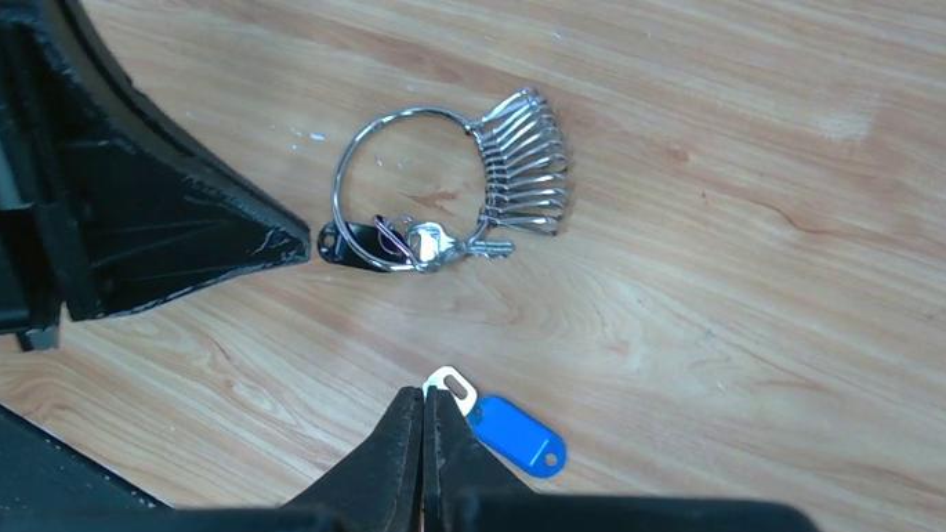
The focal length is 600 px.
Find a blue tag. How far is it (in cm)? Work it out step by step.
Pixel: (508, 429)
Opposite edges: (473, 407), (561, 466)
Span in pixels = sqrt((561 - 473)**2 + (466 - 407)**2) = 106 px
True span ~ 4.8 cm
Depth = focal length * true span / span in pixels = 600 * 4.8 / 106 = 27.2 cm
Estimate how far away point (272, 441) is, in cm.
30.4
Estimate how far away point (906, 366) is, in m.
0.24
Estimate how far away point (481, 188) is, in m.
0.29
